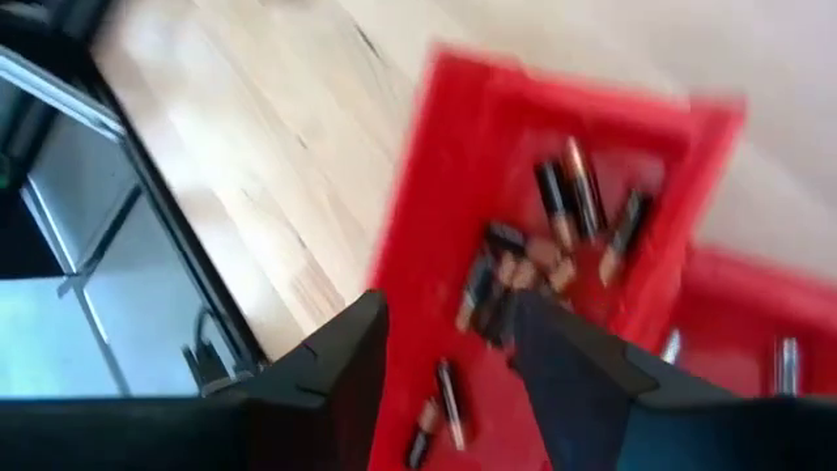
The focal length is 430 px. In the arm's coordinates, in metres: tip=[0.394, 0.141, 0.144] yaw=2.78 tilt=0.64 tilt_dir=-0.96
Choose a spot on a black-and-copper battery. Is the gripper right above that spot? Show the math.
Black-and-copper battery: at (637, 203)
Spot straight below the gripper: (571, 266)
Error right in the image ≈ 0.031 m
Error up in the image ≈ 0.032 m
Image right, in the arm's axes = (cos(yaw), sin(yaw)) = (cos(2.78), sin(2.78)) = (-0.935, 0.354)
Image up, in the arm's axes = (-sin(yaw), cos(yaw)) = (-0.354, -0.935)
Move = error right × image right + error up × image up = 0.031 × (-0.935, 0.354) + 0.032 × (-0.354, -0.935) = (-0.040, -0.019) m
Goal = tip + move = (0.394, 0.141) + (-0.040, -0.019) = (0.354, 0.122) m
Length of the move = √((-0.040)² + (-0.019)²) = 0.044 m
Lined up (within 0.02 m)? 0.044 ≥ 0.02, so no
